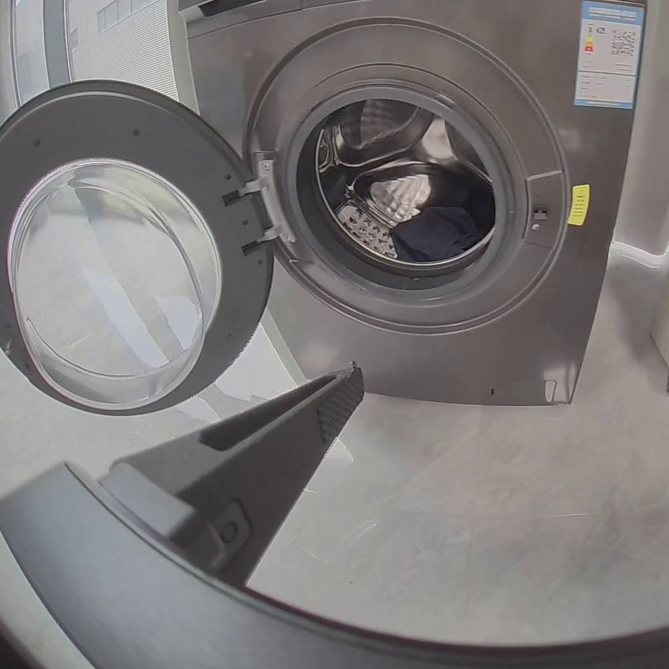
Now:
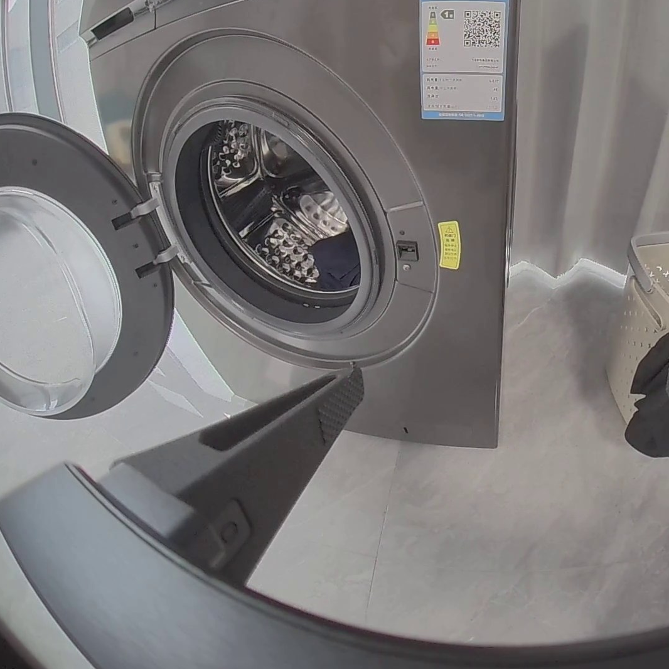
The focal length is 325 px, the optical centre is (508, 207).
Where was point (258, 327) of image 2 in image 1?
[361, 300]
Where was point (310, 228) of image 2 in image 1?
[381, 215]
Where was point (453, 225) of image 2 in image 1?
[585, 188]
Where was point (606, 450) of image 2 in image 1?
[663, 402]
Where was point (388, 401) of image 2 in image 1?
[484, 361]
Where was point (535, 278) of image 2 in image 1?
hidden
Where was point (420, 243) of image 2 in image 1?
[552, 205]
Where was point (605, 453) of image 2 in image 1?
[662, 404]
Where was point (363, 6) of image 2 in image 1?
[535, 16]
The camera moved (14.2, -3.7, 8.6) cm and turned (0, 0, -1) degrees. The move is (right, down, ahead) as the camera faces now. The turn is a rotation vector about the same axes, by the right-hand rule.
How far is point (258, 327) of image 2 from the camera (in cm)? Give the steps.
Match in image 1: (361, 300)
Lens distortion: too large to triangulate
Depth by eye: about 40.5 cm
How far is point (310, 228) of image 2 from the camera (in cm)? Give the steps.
Match in image 1: (381, 215)
Lens distortion: too large to triangulate
Depth by eye: about 65.4 cm
